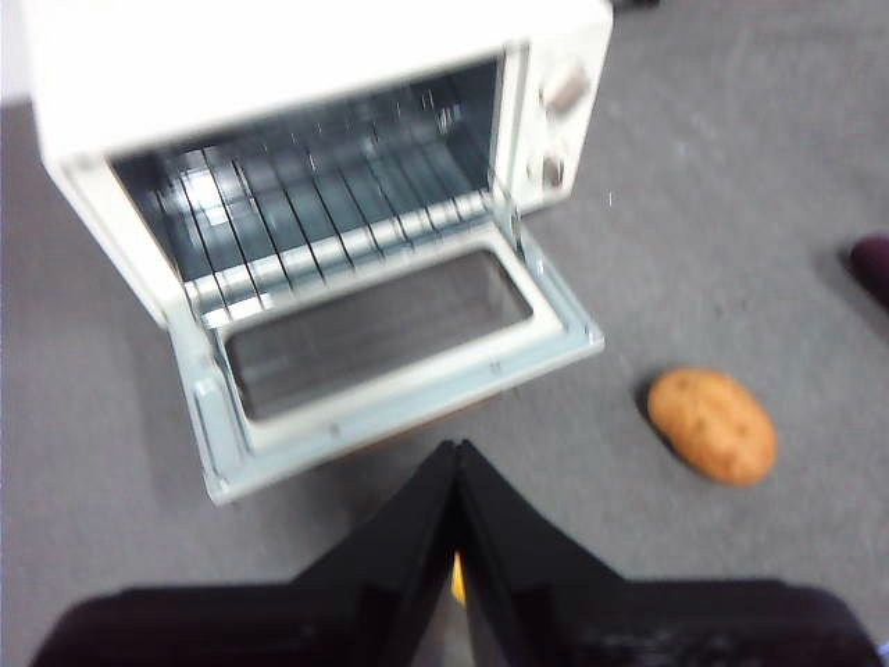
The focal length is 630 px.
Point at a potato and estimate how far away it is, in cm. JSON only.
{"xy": [711, 420], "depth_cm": 42.4}
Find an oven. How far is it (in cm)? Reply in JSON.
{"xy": [307, 184], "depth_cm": 56.2}
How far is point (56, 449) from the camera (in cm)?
46.7
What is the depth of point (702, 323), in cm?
53.1
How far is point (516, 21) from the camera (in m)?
0.40
